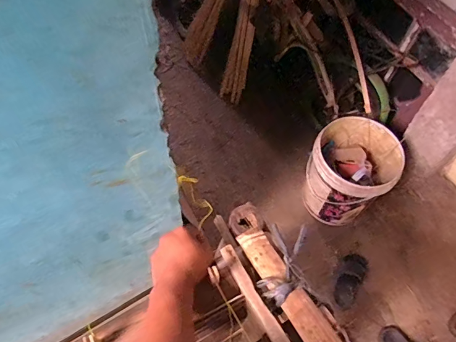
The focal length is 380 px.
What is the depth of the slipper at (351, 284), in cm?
147.2
